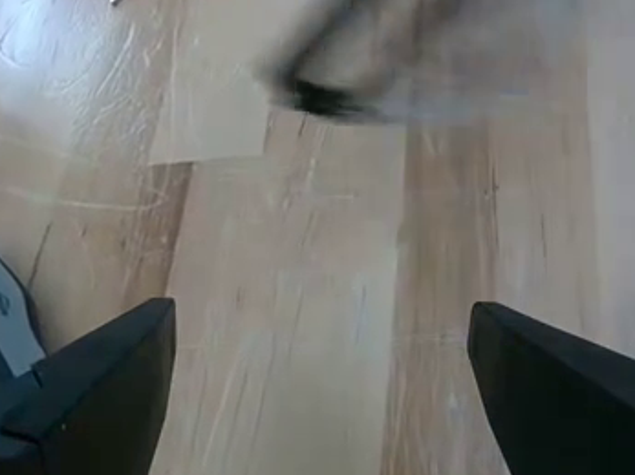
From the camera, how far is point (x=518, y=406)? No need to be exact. ~92 mm
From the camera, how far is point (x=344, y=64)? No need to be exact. ~187 mm
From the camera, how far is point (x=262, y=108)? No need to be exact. ~191 mm
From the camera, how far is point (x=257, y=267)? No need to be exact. ~168 mm
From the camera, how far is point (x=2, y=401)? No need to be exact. ~66 mm
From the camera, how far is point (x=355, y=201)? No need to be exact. ~166 mm
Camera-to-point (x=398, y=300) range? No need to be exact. ~150 mm
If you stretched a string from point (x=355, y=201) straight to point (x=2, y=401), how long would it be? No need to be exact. ~114 mm
